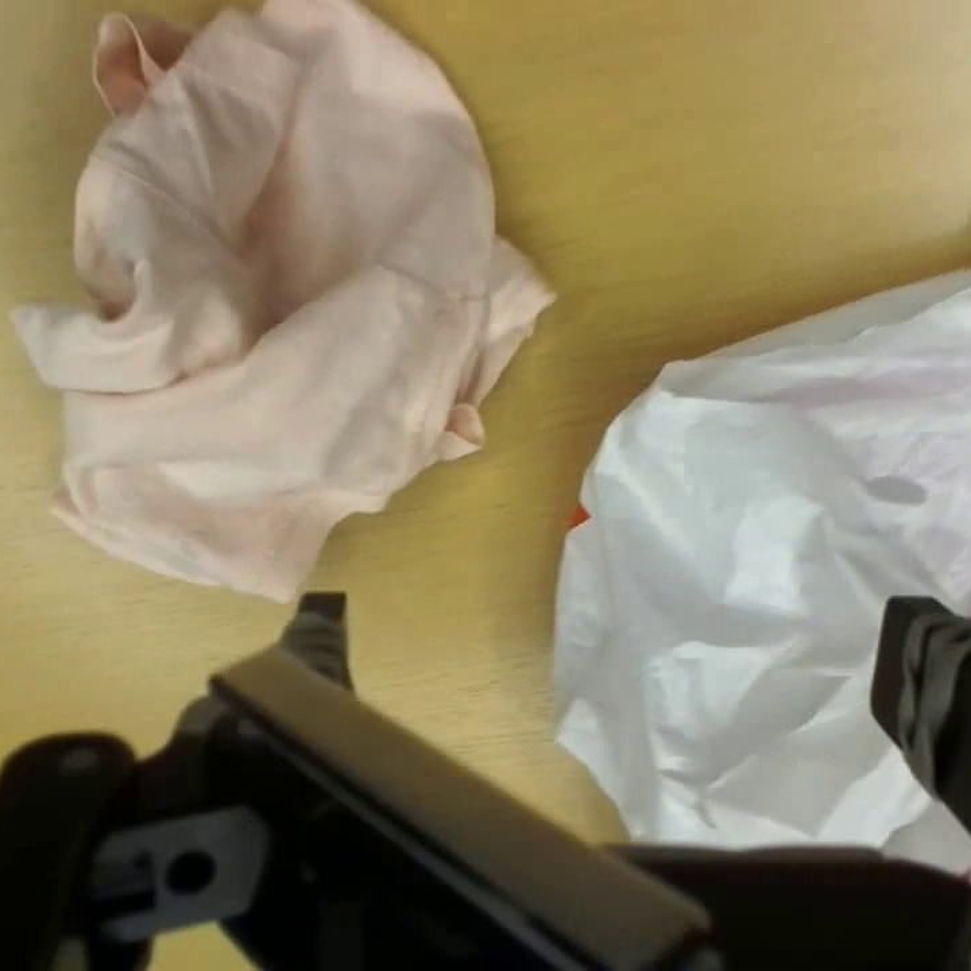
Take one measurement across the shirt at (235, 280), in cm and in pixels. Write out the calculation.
Actual span ≈ 18.8 cm
Edges: (73, 231), (508, 362)
Span in the image = sqrt((508 - 73)^2 + (362 - 231)^2) = 454 px
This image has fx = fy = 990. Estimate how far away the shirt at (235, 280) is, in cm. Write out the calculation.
Distance = focal length * actual span / span in the image = 990 * 18.8 / 454 = 41.0 cm
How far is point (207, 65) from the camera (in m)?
0.371
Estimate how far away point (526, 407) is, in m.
0.434
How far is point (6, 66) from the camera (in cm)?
39.5
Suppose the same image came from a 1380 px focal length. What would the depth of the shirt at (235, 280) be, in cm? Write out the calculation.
Distance = focal length * actual span / span in the image = 1380 * 18.8 / 454 = 57.1 cm
